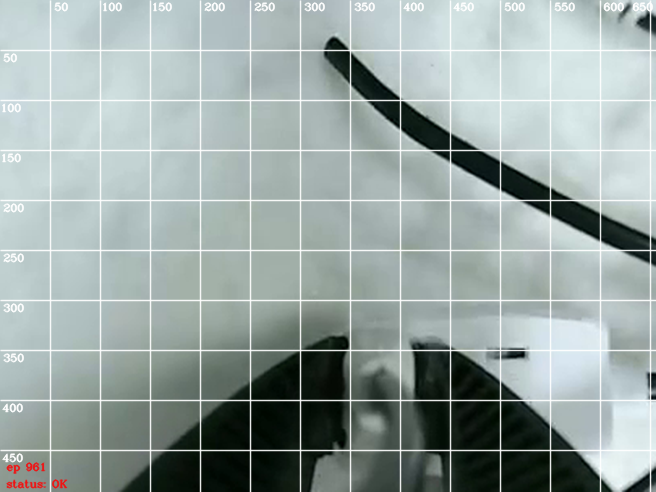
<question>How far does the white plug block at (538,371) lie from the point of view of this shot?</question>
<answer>about 13.3 cm</answer>
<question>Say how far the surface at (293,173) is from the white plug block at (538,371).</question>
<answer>about 6.3 cm</answer>
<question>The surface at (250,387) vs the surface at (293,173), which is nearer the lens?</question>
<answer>the surface at (250,387)</answer>
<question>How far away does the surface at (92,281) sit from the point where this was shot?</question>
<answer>about 15.4 cm</answer>
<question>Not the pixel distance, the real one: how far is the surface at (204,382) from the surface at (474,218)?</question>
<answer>about 6.3 cm</answer>
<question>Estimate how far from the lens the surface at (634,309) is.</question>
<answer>about 13.9 cm</answer>
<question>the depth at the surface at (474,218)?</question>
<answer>about 14.7 cm</answer>
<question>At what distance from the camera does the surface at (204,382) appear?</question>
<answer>about 14.7 cm</answer>
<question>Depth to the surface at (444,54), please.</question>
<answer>about 15.4 cm</answer>
